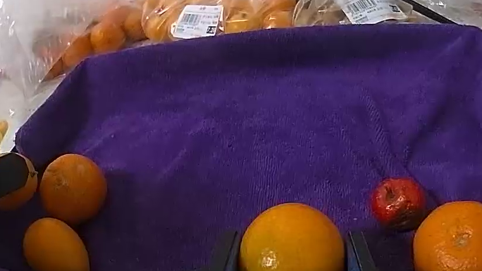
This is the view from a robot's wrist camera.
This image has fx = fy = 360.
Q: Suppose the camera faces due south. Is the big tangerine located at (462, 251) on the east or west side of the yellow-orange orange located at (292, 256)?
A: west
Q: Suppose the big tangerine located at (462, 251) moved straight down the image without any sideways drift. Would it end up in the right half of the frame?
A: yes
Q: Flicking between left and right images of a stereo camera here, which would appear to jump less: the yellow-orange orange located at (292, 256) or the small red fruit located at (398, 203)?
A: the small red fruit
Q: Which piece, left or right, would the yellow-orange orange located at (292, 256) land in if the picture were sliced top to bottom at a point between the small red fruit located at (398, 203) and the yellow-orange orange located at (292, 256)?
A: left
